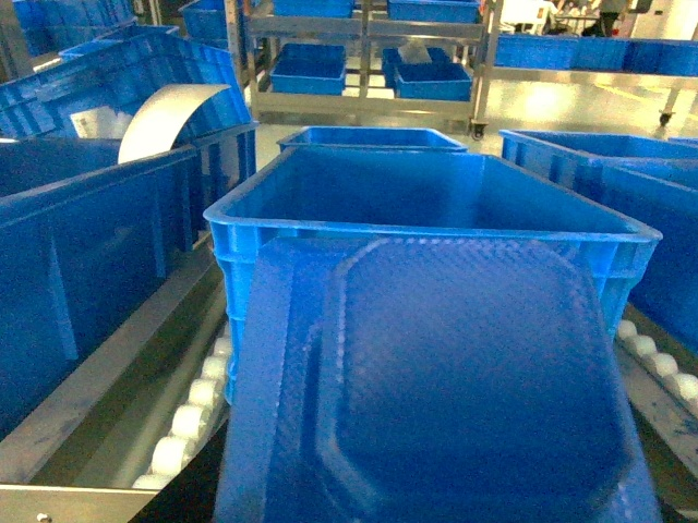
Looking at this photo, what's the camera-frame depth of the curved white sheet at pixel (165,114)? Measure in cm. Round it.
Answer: About 60 cm from the camera.
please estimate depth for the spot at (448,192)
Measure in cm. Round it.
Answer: Depth: 70 cm.
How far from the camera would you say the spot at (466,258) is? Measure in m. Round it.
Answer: The spot at (466,258) sits about 0.08 m away.
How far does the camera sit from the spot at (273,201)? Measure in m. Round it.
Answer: About 0.49 m from the camera.
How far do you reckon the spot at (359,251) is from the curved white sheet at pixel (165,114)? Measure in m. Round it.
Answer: 0.62 m or so.
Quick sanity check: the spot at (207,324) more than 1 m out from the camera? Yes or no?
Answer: no
